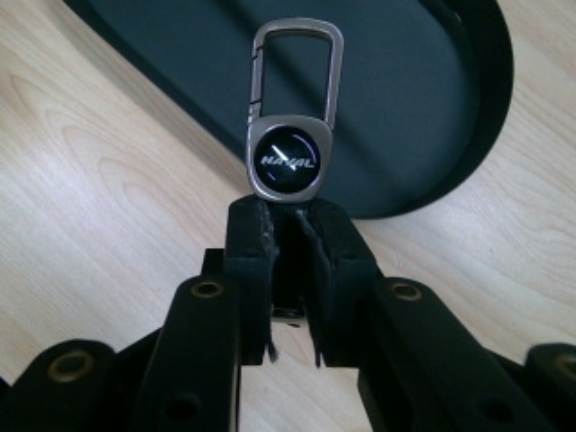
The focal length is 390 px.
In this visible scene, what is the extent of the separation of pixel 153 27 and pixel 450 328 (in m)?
0.232

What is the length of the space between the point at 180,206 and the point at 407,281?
17.3 centimetres

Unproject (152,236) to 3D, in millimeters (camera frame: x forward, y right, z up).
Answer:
(227, -82, -12)

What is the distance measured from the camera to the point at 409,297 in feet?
0.249

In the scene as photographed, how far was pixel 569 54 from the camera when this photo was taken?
0.818 ft

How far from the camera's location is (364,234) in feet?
0.780

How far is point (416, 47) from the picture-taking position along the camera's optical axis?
0.780ft

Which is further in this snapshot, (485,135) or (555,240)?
(555,240)

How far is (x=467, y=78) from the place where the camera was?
240mm

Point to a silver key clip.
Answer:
(294,116)

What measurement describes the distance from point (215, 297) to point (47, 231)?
20.0 cm

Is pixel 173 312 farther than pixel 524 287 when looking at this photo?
No

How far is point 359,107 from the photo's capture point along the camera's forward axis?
0.236 m

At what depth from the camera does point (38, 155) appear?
222mm

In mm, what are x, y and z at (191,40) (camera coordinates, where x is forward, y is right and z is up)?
(228, -58, 105)

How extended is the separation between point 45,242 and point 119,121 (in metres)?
0.086

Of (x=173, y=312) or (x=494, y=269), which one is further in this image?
(x=494, y=269)

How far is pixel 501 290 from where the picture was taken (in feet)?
0.802
